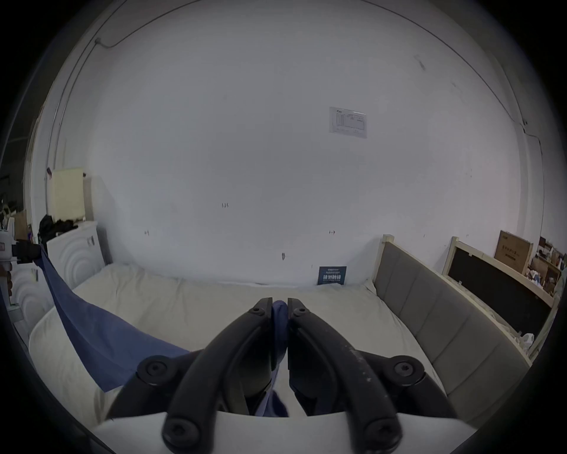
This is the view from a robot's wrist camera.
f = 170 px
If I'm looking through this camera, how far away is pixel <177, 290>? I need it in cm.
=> 78.5
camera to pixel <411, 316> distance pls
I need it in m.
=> 0.513
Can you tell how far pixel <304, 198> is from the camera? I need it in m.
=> 0.890
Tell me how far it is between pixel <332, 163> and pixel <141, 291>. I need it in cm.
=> 130.6
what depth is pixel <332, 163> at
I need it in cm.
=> 84.0
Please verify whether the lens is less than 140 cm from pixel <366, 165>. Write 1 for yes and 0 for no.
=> 1
